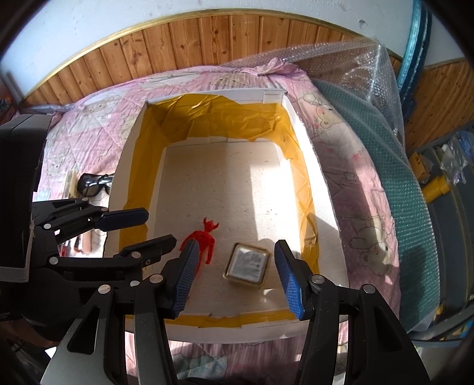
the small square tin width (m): 0.04
